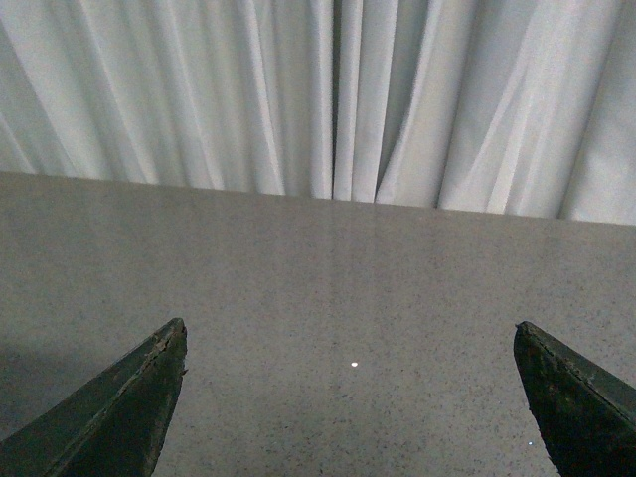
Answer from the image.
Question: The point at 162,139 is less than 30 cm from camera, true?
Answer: nope

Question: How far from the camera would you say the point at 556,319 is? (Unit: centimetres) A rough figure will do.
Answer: ~42 cm

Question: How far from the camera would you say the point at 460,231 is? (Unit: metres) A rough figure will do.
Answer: ~0.58 m

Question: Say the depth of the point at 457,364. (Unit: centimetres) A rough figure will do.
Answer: ~38 cm

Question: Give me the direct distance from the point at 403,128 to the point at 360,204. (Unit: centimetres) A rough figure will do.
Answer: ~15 cm

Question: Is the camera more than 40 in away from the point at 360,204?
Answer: nope

